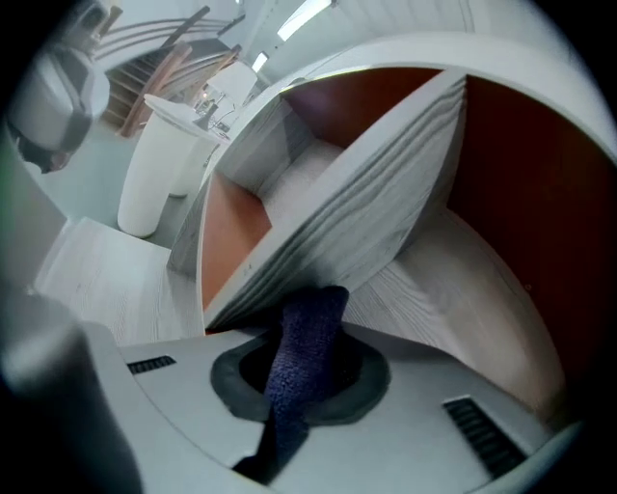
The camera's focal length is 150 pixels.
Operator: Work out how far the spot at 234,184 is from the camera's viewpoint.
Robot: 29.1 cm.
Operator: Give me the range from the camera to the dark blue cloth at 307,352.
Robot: 6.3 cm.
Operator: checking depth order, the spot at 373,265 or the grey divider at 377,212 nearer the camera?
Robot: The grey divider at 377,212.
